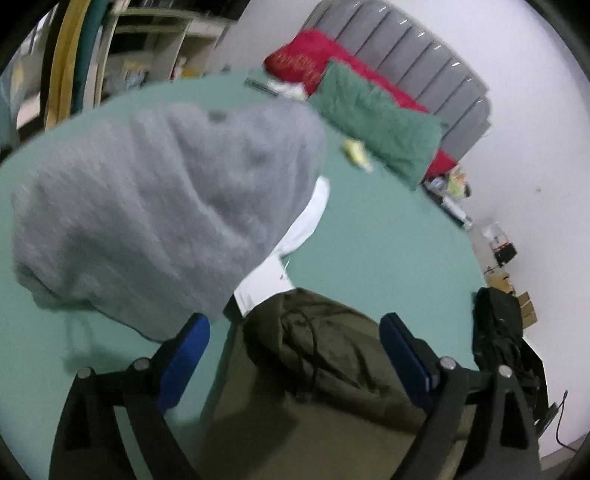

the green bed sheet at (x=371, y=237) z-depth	46 centimetres
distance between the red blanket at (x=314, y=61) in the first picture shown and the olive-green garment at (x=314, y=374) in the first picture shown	127 centimetres
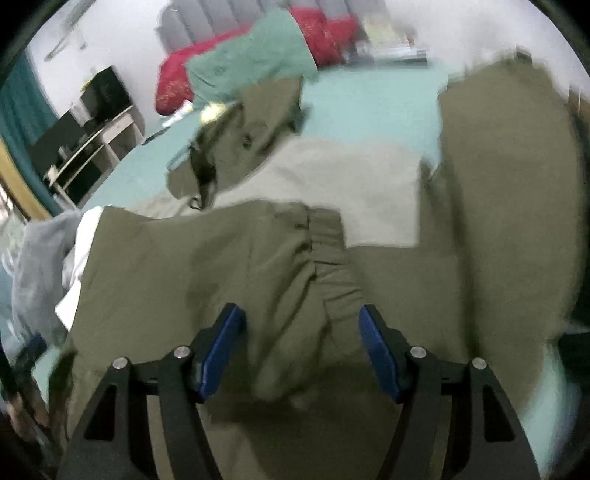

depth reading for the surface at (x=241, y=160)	31 centimetres
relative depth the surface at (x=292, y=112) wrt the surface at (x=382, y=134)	6 centimetres
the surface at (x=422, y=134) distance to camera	29 centimetres
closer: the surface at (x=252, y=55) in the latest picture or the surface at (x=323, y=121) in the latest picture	The surface at (x=323, y=121) in the latest picture
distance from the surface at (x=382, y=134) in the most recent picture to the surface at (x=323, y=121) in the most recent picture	13 centimetres
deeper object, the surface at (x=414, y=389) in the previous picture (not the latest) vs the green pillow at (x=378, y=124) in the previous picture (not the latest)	The green pillow at (x=378, y=124) in the previous picture (not the latest)
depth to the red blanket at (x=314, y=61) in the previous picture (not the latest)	91 centimetres
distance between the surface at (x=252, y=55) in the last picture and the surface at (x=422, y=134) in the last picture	64 centimetres
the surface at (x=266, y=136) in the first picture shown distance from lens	13 centimetres
